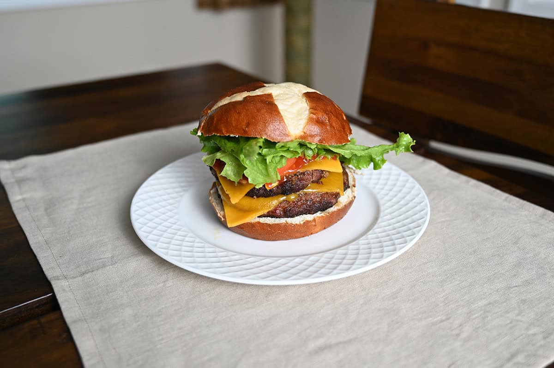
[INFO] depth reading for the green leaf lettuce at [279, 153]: 583 mm
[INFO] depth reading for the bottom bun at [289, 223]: 593 mm
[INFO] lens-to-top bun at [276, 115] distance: 580 mm
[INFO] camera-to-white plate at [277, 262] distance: 559 mm
